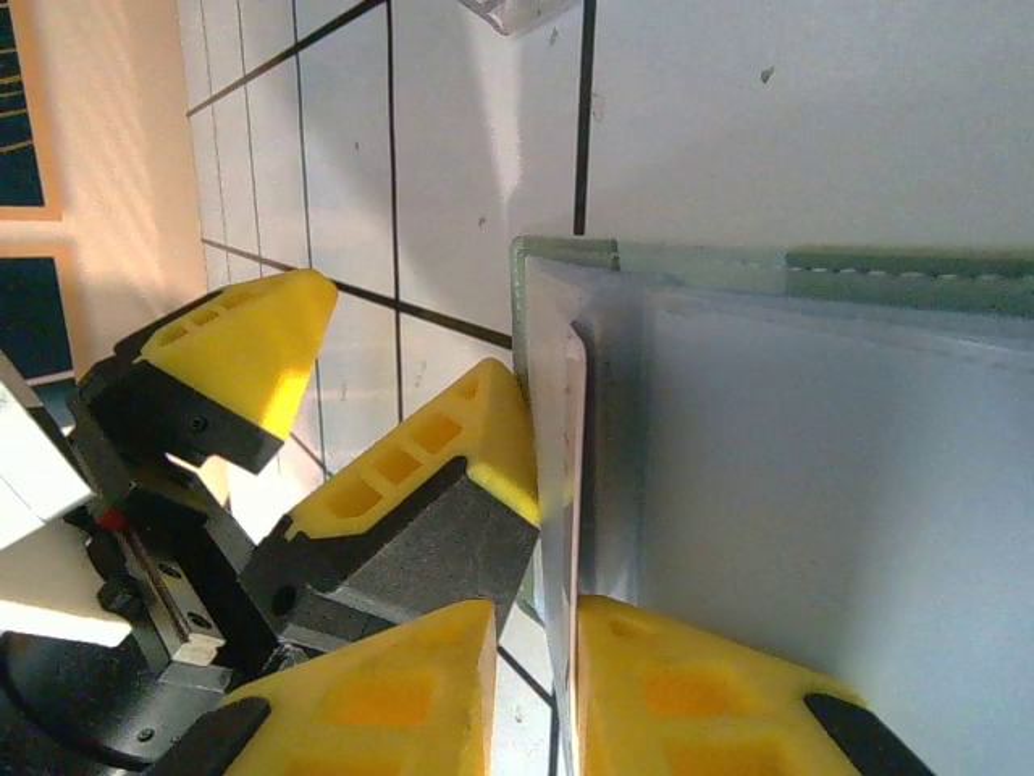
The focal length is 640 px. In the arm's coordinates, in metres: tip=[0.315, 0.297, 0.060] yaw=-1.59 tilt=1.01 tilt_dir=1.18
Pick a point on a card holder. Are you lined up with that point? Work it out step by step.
Card holder: pixel (808, 487)
Where the gripper would land, going straight down: (716, 562)
Gap right in the image ≈ 0.018 m
Gap up in the image ≈ 0.018 m
Image right, in the arm's axes = (cos(yaw), sin(yaw)) = (cos(-1.59), sin(-1.59)) = (-0.019, -1.000)
Image up, in the arm's axes = (-sin(yaw), cos(yaw)) = (1.000, -0.019)
Move = gap right × image right + gap up × image up = 0.018 × (-0.019, -1.000) + 0.018 × (1.000, -0.019) = (0.018, -0.018) m
New position = tip + move = (0.315, 0.297) + (0.018, -0.018) = (0.333, 0.279) m
Length of the move = √(0.018² + (-0.018)²) = 0.025 m
Lined up (within 0.02 m)? 0.025 ≥ 0.02, so no
